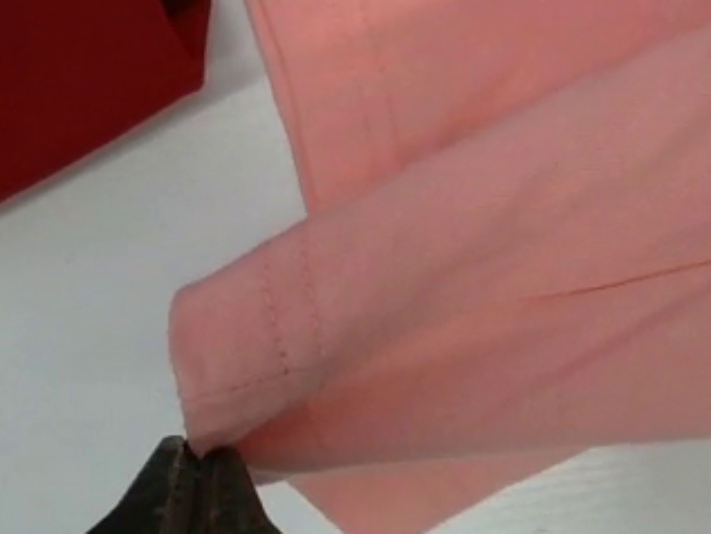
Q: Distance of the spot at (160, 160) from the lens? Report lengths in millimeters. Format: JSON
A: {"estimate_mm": 254}
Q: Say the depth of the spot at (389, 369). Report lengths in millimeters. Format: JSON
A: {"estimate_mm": 188}
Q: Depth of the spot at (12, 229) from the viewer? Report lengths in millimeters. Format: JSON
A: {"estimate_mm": 277}
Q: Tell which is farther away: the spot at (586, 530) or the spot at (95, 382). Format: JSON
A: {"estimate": "spot at (95, 382)"}
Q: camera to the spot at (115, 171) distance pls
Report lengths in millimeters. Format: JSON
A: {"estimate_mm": 260}
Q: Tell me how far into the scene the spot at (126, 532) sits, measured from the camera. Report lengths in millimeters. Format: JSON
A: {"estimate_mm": 97}
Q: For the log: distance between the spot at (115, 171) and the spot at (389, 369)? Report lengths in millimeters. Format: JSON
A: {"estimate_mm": 117}
